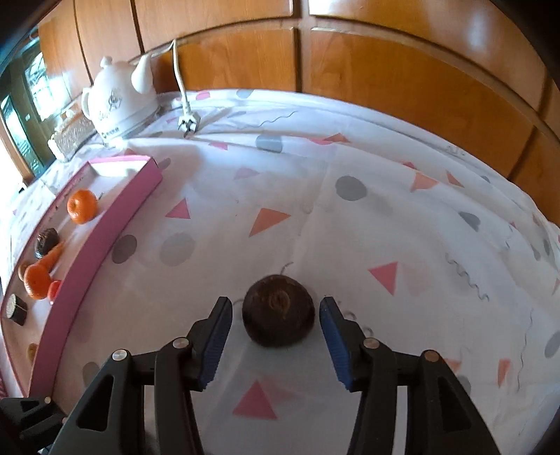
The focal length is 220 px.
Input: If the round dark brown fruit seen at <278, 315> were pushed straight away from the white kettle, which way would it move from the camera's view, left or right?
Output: right
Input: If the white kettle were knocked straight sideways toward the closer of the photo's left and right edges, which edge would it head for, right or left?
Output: left
